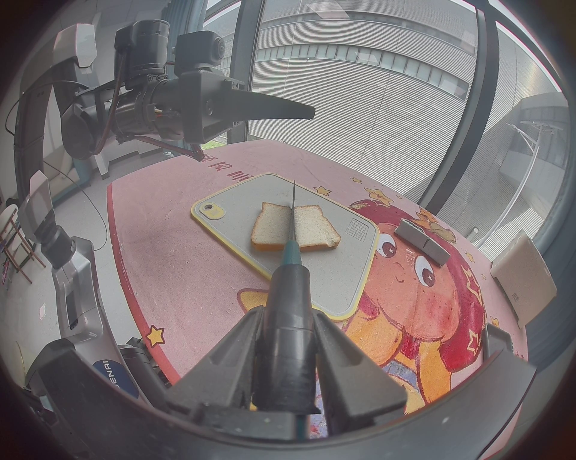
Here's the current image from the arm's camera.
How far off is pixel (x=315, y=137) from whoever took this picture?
924 mm.
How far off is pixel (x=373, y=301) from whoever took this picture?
156 mm.
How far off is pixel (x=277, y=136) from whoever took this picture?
1095 mm.
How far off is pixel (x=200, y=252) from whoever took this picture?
168 mm.
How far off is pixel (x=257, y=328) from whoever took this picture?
69 mm.
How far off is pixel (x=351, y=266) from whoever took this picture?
184 mm.
